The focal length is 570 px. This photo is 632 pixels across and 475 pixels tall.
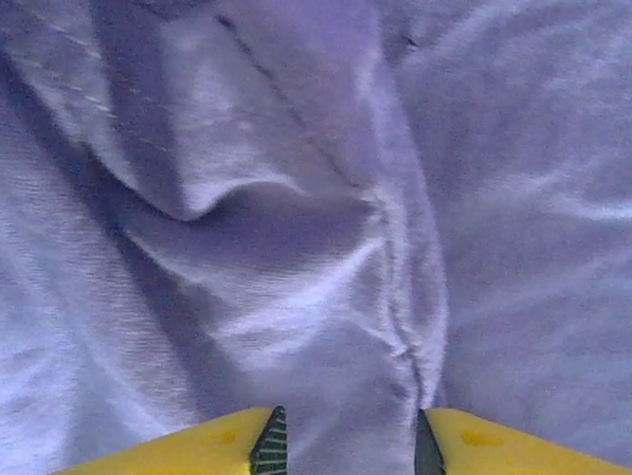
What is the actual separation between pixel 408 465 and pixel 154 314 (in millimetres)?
69

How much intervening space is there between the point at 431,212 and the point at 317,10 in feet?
0.140

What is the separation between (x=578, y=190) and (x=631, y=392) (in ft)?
0.165

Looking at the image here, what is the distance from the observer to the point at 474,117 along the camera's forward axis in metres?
0.102

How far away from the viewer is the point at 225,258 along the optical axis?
0.373 ft

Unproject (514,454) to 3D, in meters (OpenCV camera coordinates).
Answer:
(0.026, 0.028, 0.073)

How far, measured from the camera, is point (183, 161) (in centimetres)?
10.8

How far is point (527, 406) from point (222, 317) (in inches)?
2.79

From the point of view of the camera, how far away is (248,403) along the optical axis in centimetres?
13.2

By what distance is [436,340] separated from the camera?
0.392 feet

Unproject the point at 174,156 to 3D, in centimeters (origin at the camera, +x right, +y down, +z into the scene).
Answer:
(-2.7, -1.5, 10.8)

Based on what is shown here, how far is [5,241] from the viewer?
0.119m

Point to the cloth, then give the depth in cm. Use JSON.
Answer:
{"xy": [314, 167], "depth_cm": 10.7}

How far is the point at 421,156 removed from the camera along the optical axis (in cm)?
10.5

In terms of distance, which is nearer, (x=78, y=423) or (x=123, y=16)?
(x=123, y=16)

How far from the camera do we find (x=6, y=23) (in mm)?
102

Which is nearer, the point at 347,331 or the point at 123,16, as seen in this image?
the point at 123,16

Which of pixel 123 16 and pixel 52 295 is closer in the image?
pixel 123 16
